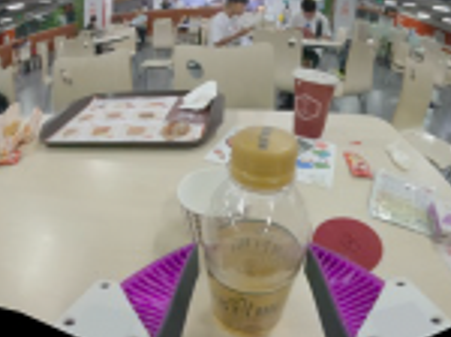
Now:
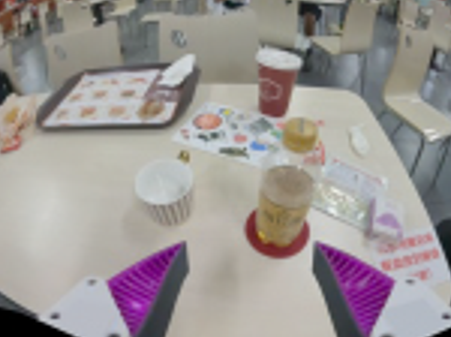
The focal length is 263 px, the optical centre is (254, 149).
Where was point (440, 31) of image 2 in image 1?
[435, 66]
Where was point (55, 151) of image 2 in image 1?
[62, 167]
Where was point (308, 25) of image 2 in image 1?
hidden
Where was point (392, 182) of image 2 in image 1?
[438, 190]
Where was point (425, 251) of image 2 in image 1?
out of view
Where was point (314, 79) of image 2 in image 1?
hidden
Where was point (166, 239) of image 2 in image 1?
hidden
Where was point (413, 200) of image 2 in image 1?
out of view
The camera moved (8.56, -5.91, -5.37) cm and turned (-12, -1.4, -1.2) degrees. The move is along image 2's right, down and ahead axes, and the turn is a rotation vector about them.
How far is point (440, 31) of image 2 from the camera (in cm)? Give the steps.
Same point in image 1: (435, 66)
Lens distortion: too large to triangulate
Depth ≈ 246.0 cm
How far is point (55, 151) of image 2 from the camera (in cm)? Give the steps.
Same point in image 1: (62, 167)
Lens distortion: too large to triangulate
Depth ≈ 43.5 cm
